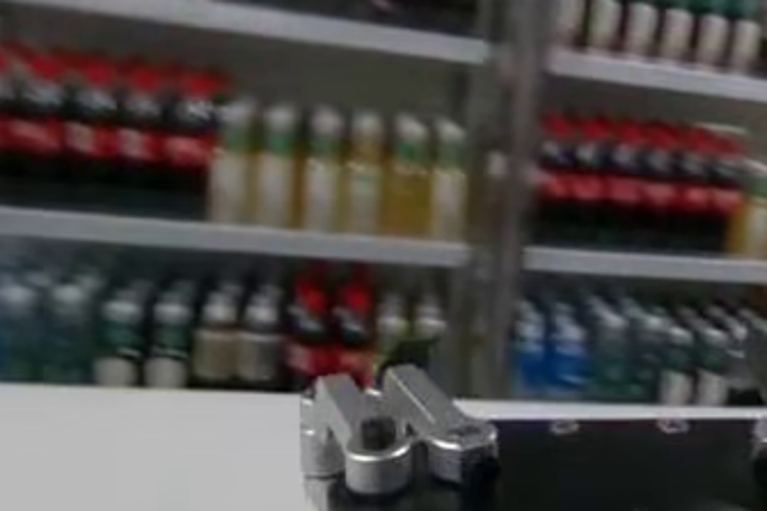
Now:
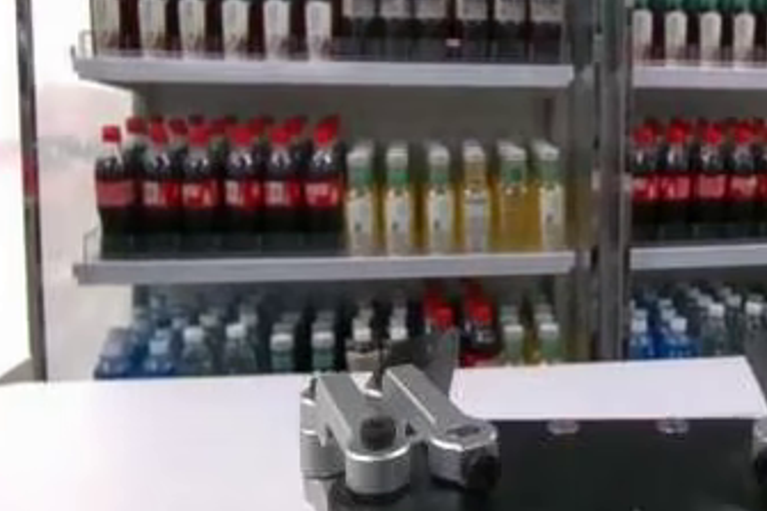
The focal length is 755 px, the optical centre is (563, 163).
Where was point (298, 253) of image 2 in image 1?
[155, 214]
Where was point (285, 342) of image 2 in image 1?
[130, 314]
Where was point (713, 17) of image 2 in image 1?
[644, 8]
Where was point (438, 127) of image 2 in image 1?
[329, 90]
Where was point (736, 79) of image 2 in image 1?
[659, 77]
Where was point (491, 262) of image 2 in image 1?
[374, 246]
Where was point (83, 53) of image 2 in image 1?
out of view
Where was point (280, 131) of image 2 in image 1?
[148, 74]
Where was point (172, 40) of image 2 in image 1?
out of view
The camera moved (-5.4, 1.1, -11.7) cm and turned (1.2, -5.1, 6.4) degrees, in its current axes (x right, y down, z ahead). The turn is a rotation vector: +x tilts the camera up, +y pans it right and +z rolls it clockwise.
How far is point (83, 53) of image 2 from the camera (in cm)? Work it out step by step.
Match in image 1: out of view, so can't triangulate
Depth ≈ 130.5 cm
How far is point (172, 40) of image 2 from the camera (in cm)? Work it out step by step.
Match in image 1: out of view, so can't triangulate
Depth ≈ 133.6 cm
